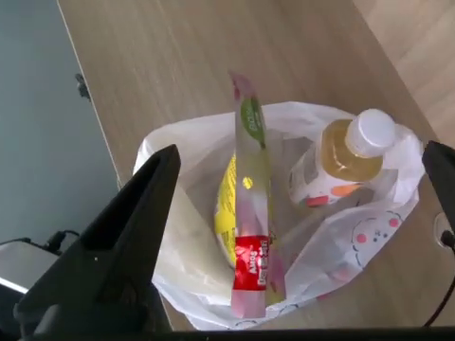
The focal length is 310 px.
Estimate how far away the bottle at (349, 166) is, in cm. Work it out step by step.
True size ≈ 6.3 cm
Endpoints: (319, 140), (367, 181)
Apparent size = √((367 - 319)² + (181 - 140)²) = 63 px
Depth = focal length × true size / apparent size = 310 × 6.3 / 63 = 31.0 cm
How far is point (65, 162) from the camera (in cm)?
100.2
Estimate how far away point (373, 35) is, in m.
0.53
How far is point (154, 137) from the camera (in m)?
0.33
